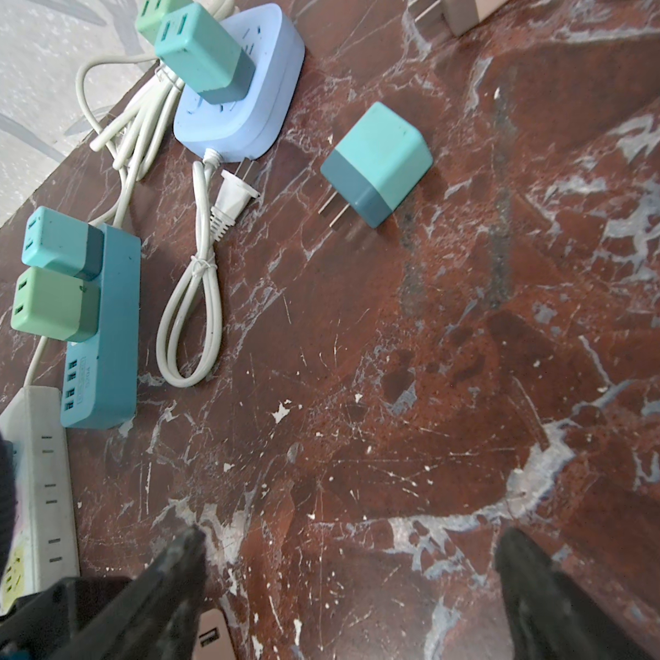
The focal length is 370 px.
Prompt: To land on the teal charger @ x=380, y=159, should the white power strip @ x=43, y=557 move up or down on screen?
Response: up

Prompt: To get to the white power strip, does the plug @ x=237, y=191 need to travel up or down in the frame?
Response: down

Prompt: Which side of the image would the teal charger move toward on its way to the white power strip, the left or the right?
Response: left

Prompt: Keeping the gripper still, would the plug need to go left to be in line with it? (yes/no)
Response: No.

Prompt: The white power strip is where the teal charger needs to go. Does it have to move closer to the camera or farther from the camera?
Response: farther

